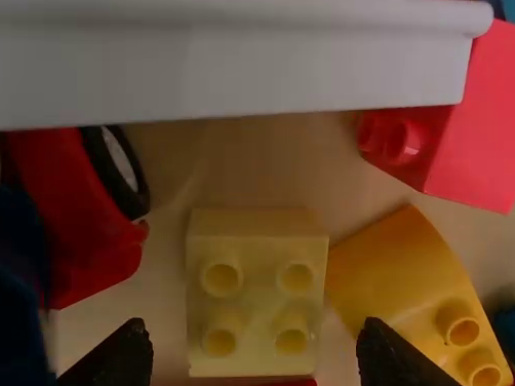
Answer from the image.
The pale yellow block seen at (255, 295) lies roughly 1.2 centimetres from the fingertips.
